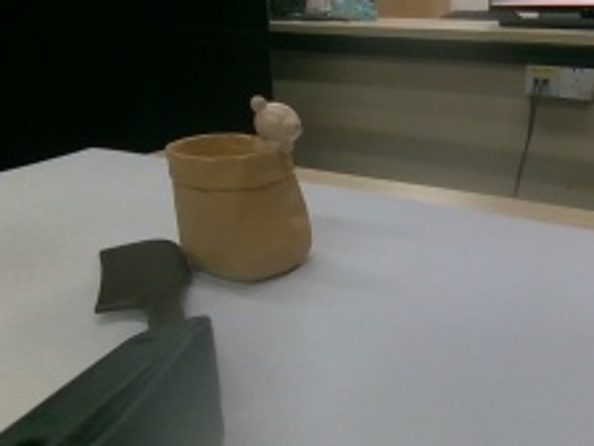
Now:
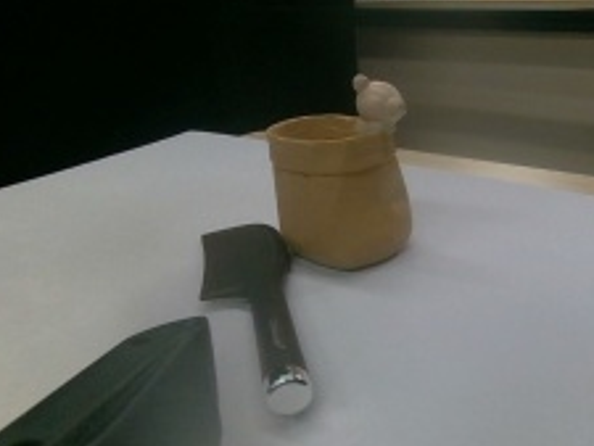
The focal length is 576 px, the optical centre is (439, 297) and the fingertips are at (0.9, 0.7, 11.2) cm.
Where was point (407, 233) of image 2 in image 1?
[307, 247]
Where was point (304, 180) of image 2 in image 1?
[203, 195]
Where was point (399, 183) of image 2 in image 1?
[299, 199]
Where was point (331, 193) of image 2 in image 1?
[230, 208]
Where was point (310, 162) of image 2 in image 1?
[208, 178]
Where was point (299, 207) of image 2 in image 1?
[198, 221]
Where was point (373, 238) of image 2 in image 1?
[273, 252]
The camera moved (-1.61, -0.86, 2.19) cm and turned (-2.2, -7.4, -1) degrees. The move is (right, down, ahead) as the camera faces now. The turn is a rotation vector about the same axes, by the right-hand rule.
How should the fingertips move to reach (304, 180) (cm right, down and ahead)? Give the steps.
Match in image 1: (203, 195)
Lens distortion: small
Without the rotation = (203, 195) rotated by (2.2, 7.4, 1) degrees = (286, 174)
Disparity in x = 286 - 304 = -18 px
Pixels from centre = 286 - 439 = -153 px
Depth = (focal length · move right - pixels from centre · move ahead) / disparity = (576 · (-1.61) - (-153) · 2.19) / (-18) = (-927.36 - (-335.07)) / (-18) = -592.29 / (-18) = 32.9 cm
Right of the camera = (x - centre x) · depth / focal length = (304 - 439) · 32.9 / 576 = -7.7 cm
Down from the camera = (y - centre y) · depth / focal length = (180 - 297) · 32.9 / 576 = -6.7 cm
From the fingertips = (right, down, depth) - fingertips = (-7.7, -6.7, 32.9) - (0.9, 0.7, 11.2) = (-8.6, -7.4, 21.7) cm
Between the fingers? no
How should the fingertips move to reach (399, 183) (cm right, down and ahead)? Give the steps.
Match in image 1: (299, 199)
Lens distortion: small
Without the rotation = (299, 199) rotated by (2.2, 7.4, 1) degrees = (377, 177)
Disparity in x = 377 - 399 = -22 px
Pixels from centre = 377 - 439 = -62 px
Depth = (focal length · move right - pixels from centre · move ahead) / disparity = (576 · (-1.61) - (-62) · 2.19) / (-22) = (-927.36 - (-135.78)) / (-22) = -791.58 / (-22) = 36.0 cm
Right of the camera = (x - centre x) · depth / focal length = (399 - 439) · 36.0 / 576 = -2.5 cm
Down from the camera = (y - centre y) · depth / focal length = (183 - 297) · 36.0 / 576 = -7.1 cm
From the fingertips = (right, down, depth) - fingertips = (-2.5, -7.1, 36.0) - (0.9, 0.7, 11.2) = (-3.4, -7.8, 24.8) cm
Between the fingers? no
